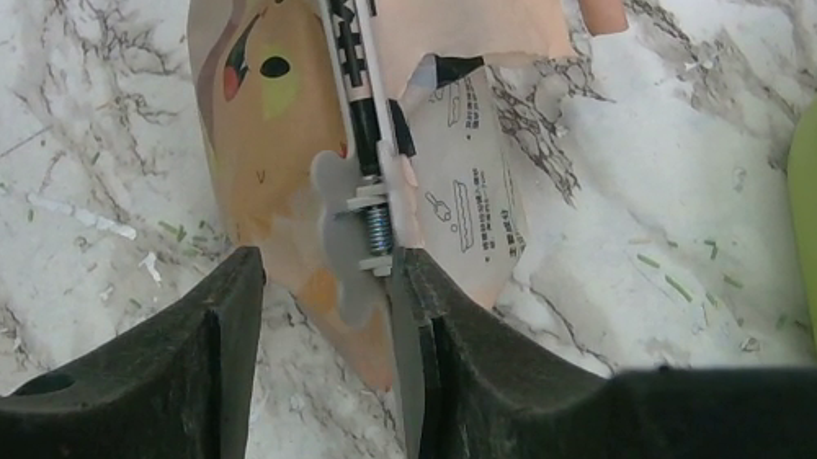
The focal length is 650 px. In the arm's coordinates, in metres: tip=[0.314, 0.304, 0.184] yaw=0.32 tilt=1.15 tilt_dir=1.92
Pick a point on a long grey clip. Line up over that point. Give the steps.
Long grey clip: at (361, 183)
Going straight down, the gripper lands at: (339, 280)
Error right in the image ≈ 0.007 m
Error up in the image ≈ 0.024 m
Image right, in the arm's axes = (cos(yaw), sin(yaw)) = (cos(0.32), sin(0.32)) = (0.949, 0.315)
Image up, in the arm's axes = (-sin(yaw), cos(yaw)) = (-0.315, 0.949)
Move = error right × image right + error up × image up = 0.007 × (0.949, 0.315) + 0.024 × (-0.315, 0.949) = (-0.001, 0.025) m
Target = tip + move = (0.314, 0.304) + (-0.001, 0.025) = (0.313, 0.329) m
Distance to move = √((-0.001)² + 0.025²) = 0.025 m
Lined up before the move (within 0.02 m)? 0.025 ≥ 0.02, so no
